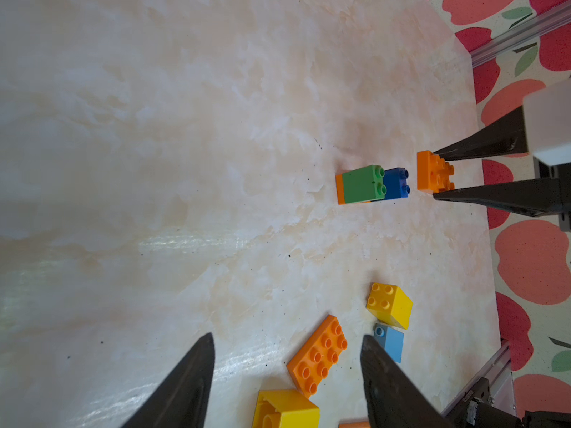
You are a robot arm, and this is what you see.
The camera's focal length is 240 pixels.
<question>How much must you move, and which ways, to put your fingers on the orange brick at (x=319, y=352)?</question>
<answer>3 cm to the right, 12 cm down and 7 cm forward in the gripper frame.</answer>
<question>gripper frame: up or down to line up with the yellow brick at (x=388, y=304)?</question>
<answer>For pointing at the yellow brick at (x=388, y=304), the required vertical shift in the gripper frame is down.</answer>
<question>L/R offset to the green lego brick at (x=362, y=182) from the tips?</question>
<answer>Close to 8 cm to the right.</answer>
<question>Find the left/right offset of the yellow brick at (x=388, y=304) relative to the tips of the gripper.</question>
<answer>Approximately 11 cm to the right.</answer>
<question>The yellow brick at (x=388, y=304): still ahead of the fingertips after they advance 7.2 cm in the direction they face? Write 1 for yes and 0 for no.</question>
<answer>1</answer>
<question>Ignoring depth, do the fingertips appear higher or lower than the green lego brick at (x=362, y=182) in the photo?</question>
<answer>In the photo, the fingertips appear lower than the green lego brick at (x=362, y=182).</answer>
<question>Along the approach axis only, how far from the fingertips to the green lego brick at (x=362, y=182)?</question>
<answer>Approx. 16 cm.</answer>
